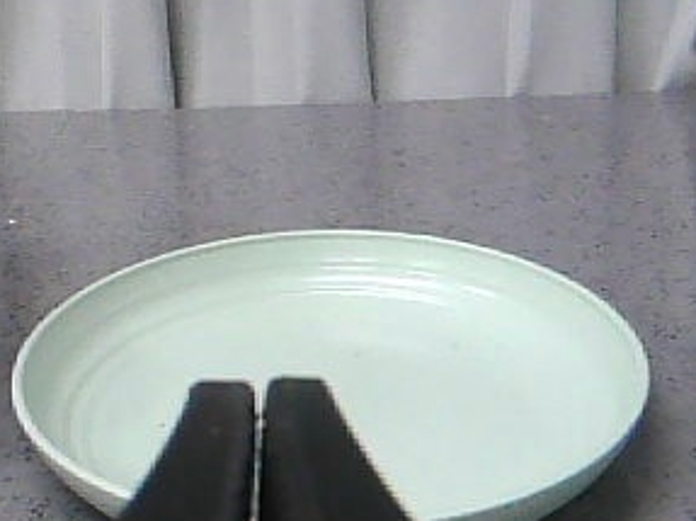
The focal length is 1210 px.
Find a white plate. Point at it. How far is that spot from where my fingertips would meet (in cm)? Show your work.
Where the fingertips would meet: pixel (267, 467), depth ≈ 12.0 cm
White plate: pixel (491, 386), depth ≈ 39.4 cm
Ahead = object depth - fingertip depth = 39.4 - 12.0 = 27.4 cm
Right of the fingertips ≈ 7.3 cm
Down from the fingertips ≈ 4.2 cm
Distance = √(ahead² + right² + down²) = √(27.4² + 7.3² + 4.2²) = 28.7 cm
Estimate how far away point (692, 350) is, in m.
0.43
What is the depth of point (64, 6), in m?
0.77
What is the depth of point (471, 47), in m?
0.77
